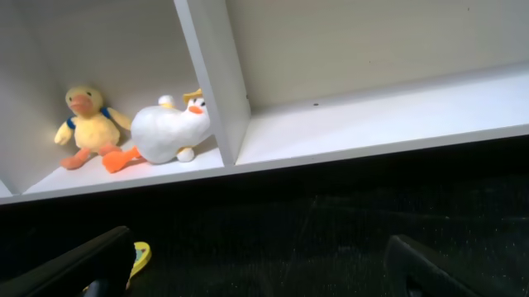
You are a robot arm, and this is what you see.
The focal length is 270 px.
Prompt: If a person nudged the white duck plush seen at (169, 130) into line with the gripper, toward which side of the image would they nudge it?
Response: Right.

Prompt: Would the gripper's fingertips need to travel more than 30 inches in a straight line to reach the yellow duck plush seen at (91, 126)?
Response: No.

